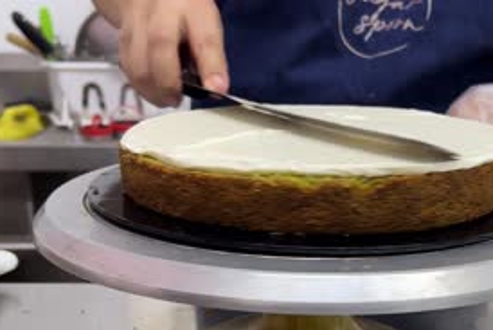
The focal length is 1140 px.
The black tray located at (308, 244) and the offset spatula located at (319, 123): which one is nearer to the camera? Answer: the black tray
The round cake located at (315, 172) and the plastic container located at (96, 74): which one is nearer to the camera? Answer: the round cake
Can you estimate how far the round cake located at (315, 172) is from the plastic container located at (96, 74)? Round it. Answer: ~1.03 m
